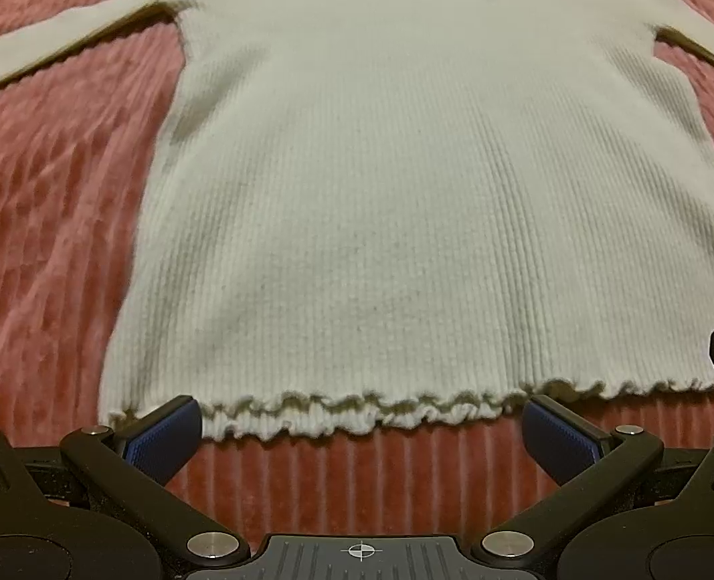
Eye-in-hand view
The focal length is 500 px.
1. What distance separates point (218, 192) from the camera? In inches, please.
9.6 in
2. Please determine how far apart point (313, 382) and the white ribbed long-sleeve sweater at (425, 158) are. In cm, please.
13.4 cm
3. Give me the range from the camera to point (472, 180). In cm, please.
26.0 cm
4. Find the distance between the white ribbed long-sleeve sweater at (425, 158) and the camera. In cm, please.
26.4 cm
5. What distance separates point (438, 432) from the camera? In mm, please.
211 mm
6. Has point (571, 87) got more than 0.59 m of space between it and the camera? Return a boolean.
false
